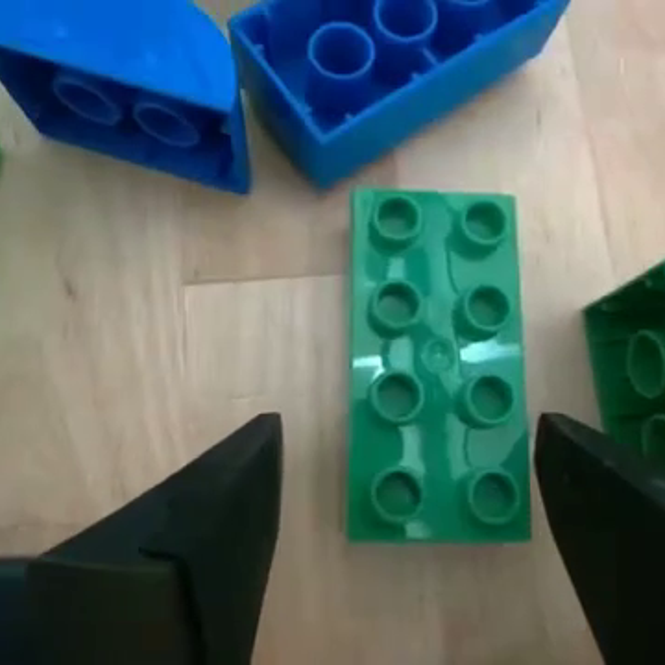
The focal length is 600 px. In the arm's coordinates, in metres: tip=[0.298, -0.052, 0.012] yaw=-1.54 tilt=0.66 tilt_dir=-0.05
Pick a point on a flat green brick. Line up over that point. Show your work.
Flat green brick: pixel (433, 362)
Going straight down, the gripper lands at: (410, 441)
Offset right in the image ~ 0.003 m
Offset up in the image ~ 0.012 m
Image right, in the arm's axes = (cos(yaw), sin(yaw)) = (cos(-1.54), sin(-1.54)) = (0.031, -1.000)
Image up, in the arm's axes = (-sin(yaw), cos(yaw)) = (1.000, 0.031)
Move = offset right * image right + offset up * image up = 0.003 * (0.031, -1.000) + 0.012 * (1.000, 0.031) = (0.012, -0.003) m
Target = tip + move = (0.298, -0.052) + (0.012, -0.003) = (0.310, -0.055) m
Length of the move = sqrt(0.012**2 + (-0.003)**2) = 0.012 m
Lined up before the move (within 0.02 m)? 0.012 < 0.02, so yes
